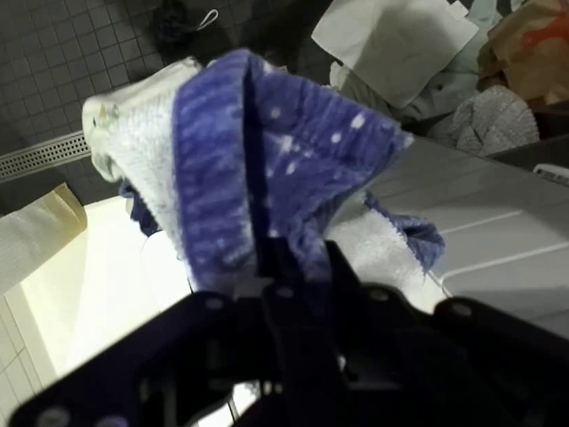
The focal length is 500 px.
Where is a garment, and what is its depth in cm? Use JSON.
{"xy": [217, 138], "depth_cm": 15.6}
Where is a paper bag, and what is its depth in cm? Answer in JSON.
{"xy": [539, 57], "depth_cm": 97.5}
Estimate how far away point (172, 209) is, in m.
0.17
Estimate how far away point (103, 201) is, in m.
1.45
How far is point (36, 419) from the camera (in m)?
0.08
